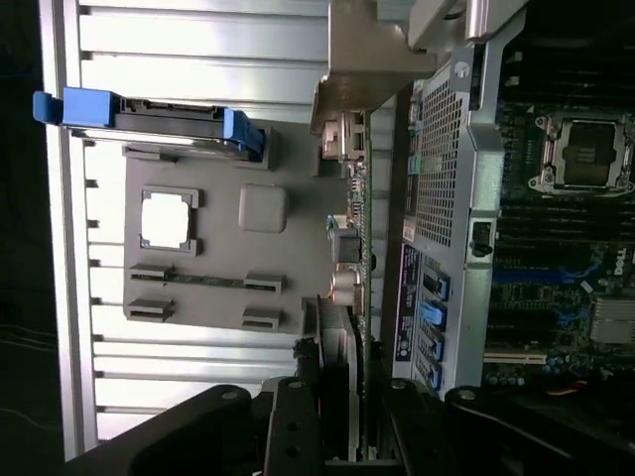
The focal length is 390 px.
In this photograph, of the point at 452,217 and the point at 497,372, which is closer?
the point at 452,217

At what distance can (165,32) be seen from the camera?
36.3 cm

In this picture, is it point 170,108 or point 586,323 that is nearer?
point 170,108

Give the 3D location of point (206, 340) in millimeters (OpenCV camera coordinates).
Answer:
(-114, 102, 405)

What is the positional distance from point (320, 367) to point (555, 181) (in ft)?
1.108

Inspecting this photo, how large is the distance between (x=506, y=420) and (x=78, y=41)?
1.480 ft

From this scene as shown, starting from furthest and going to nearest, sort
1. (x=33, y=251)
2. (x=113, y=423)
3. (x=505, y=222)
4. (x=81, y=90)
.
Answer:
(x=33, y=251) → (x=113, y=423) → (x=505, y=222) → (x=81, y=90)

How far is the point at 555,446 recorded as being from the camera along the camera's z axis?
7.9cm

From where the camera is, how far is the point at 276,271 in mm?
390

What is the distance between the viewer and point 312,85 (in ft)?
1.211

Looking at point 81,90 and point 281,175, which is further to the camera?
point 281,175

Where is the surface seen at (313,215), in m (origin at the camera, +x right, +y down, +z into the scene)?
(-0.003, -0.027, 0.383)

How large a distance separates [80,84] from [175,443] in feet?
1.306

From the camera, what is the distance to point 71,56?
1.200 ft

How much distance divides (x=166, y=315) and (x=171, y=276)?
0.131 feet

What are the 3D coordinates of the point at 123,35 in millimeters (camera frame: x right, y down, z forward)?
(-182, -196, 364)

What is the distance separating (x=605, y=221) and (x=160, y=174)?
16.91 inches

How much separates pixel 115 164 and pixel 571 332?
483 millimetres

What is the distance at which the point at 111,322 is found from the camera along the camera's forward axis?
405mm

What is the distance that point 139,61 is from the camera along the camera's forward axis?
1.210 ft

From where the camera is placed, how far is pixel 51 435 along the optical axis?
4.404 ft

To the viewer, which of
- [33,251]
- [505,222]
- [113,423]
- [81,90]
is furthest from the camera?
[33,251]

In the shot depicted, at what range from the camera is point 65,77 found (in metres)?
0.369
